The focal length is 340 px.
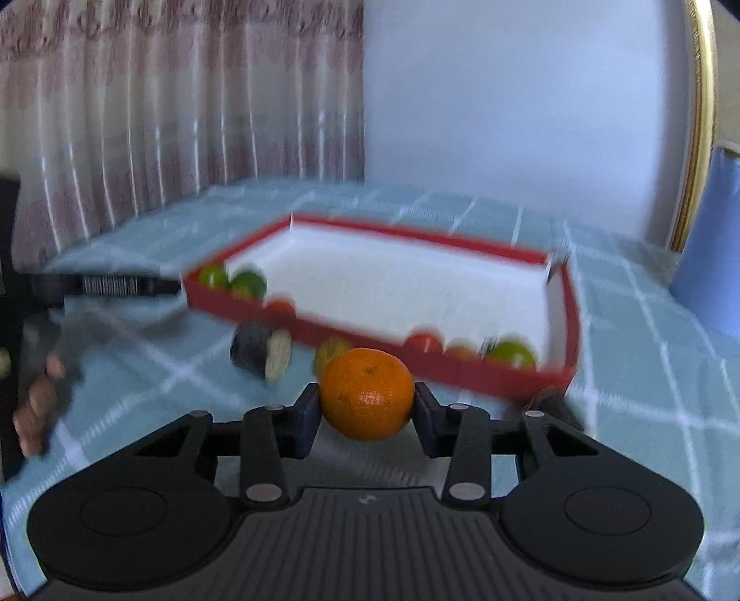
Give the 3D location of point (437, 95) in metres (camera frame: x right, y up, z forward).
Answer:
(0.254, 0.755, 1.047)

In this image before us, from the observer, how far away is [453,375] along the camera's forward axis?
0.204 meters

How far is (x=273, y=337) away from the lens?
21.7 centimetres

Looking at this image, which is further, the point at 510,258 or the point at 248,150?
the point at 248,150

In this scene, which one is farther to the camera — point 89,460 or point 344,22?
point 344,22

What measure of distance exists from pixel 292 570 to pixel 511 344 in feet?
0.635

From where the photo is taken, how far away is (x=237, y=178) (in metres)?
1.069

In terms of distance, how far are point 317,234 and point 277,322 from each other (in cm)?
19.7

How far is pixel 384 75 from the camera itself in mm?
1131

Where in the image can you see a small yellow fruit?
(328, 355)

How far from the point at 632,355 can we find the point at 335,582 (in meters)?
0.307

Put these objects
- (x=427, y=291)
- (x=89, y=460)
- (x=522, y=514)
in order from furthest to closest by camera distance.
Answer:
(x=427, y=291) > (x=89, y=460) > (x=522, y=514)

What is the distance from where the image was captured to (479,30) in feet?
2.715

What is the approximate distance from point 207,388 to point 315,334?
3.25 inches

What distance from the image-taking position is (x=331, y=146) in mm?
1316

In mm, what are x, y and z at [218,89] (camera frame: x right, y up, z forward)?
(-476, 709, 885)

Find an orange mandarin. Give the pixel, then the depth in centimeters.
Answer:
(368, 393), 10.4 centimeters

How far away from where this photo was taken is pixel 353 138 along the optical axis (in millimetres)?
1339

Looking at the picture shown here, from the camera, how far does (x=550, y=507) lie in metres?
0.047

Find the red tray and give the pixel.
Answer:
(463, 370)
